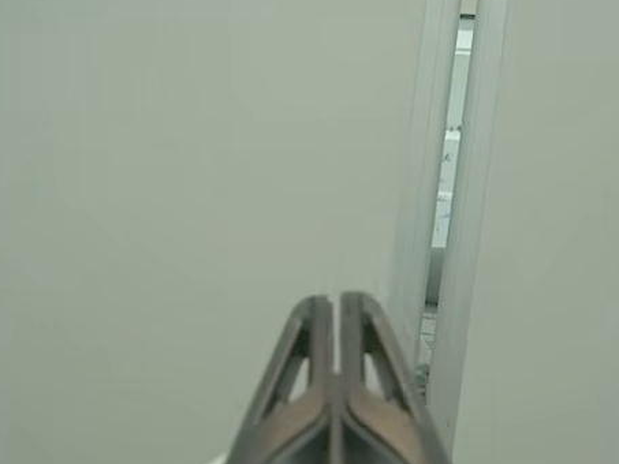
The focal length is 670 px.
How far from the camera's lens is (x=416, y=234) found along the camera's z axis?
2.279 feet

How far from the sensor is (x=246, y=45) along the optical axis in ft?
2.543

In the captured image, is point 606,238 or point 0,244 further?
point 0,244

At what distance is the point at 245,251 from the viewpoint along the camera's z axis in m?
0.736

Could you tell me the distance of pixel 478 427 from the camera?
0.648 metres

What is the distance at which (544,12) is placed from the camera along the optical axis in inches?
27.95

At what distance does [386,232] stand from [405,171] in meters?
0.068

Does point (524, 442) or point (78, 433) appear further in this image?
point (78, 433)

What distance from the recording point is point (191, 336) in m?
0.733

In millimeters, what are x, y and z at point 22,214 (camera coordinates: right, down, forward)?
(-341, -20, 806)

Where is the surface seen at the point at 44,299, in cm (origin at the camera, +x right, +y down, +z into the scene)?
(-30.6, 7.9, 78.1)

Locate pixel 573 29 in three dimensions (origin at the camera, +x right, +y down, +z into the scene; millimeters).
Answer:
(272, -208, 699)

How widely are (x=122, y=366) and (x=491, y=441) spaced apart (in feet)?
1.316

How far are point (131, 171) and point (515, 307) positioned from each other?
0.449 m

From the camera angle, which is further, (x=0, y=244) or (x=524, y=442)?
(x=0, y=244)

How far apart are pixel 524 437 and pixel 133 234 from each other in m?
0.469

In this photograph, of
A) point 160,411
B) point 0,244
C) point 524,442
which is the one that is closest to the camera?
point 524,442

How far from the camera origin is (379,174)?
2.347 ft

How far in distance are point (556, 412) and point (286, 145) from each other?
1.279 ft

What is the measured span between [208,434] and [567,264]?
408 millimetres

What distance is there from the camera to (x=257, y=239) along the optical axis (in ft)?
2.411

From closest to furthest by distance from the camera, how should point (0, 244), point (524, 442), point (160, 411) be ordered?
point (524, 442) → point (160, 411) → point (0, 244)

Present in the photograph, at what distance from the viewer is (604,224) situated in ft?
2.145
